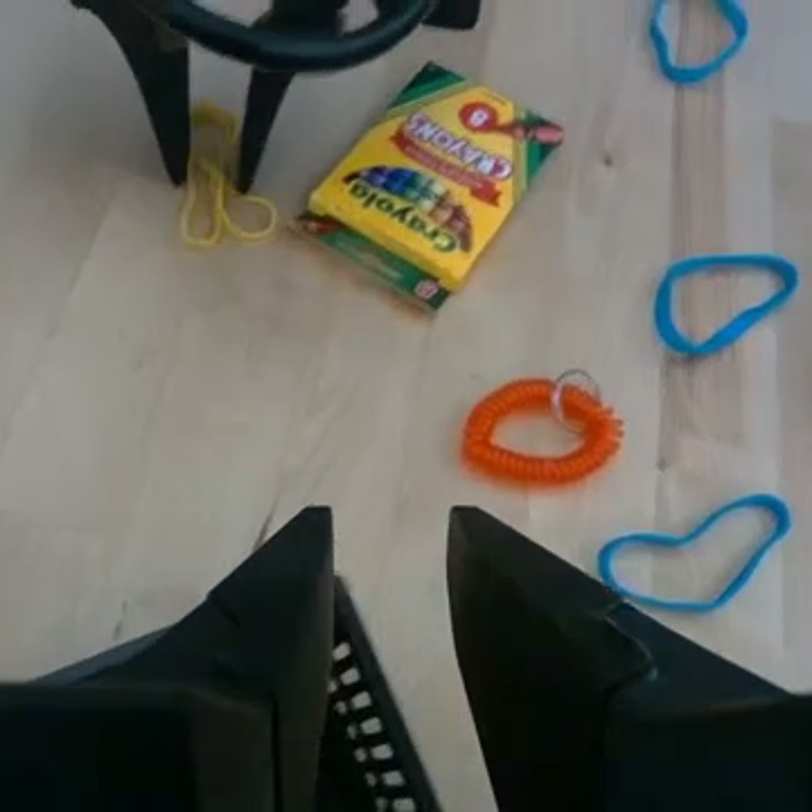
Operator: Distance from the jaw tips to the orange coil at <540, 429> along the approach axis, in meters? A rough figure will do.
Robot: 0.16 meters
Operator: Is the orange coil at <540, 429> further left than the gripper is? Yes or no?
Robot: no
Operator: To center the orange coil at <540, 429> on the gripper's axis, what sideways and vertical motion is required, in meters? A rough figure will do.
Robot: right: 0.07 meters; down: 0.04 meters
